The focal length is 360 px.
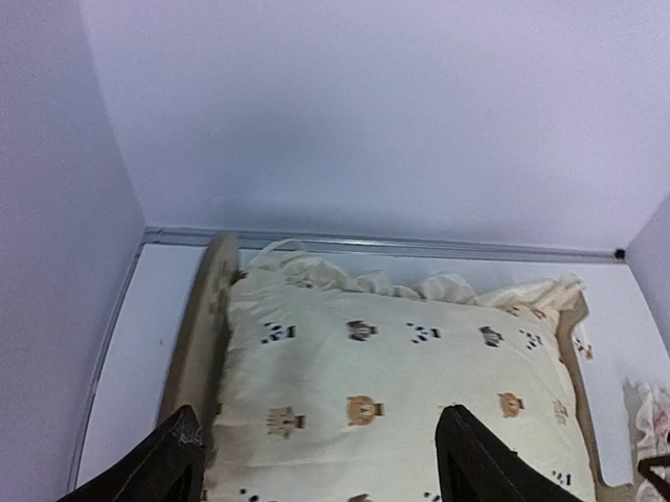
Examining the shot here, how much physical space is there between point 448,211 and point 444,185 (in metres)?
0.07

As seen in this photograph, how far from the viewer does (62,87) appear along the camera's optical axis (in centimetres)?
33.7

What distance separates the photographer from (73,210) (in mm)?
413

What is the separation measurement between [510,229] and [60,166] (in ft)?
2.56

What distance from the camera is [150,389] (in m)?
0.45

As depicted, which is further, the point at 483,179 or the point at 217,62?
the point at 483,179

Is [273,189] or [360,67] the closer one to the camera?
[360,67]

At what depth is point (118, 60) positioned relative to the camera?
38.5 centimetres

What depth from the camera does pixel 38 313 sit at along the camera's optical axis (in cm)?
34.1

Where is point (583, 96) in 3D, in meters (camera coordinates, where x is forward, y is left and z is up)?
(0.417, -0.399, 0.229)

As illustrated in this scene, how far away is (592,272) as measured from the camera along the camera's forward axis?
647mm

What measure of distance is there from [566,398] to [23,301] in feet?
2.13

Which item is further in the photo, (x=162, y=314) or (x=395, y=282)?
(x=395, y=282)

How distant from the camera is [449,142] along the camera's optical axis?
506 mm

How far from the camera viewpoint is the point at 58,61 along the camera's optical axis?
1.031ft

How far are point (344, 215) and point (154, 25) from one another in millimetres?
436

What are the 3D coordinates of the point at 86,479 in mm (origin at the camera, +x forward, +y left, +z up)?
(342, 331, -325)
